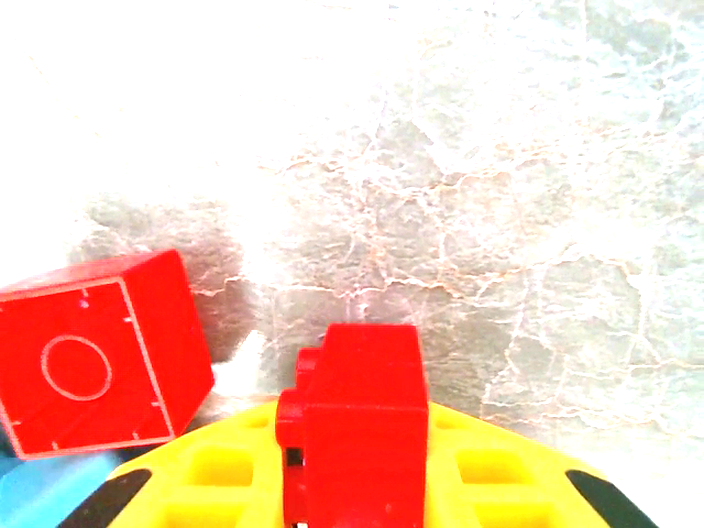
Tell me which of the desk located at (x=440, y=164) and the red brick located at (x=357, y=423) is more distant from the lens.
the desk
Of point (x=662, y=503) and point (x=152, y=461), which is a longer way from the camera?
point (x=662, y=503)
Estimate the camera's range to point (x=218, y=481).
69 mm
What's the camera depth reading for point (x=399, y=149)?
84 mm
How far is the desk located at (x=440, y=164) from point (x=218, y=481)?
69 mm
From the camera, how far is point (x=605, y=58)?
78 mm
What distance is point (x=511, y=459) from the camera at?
68 mm
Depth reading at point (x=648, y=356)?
92 mm
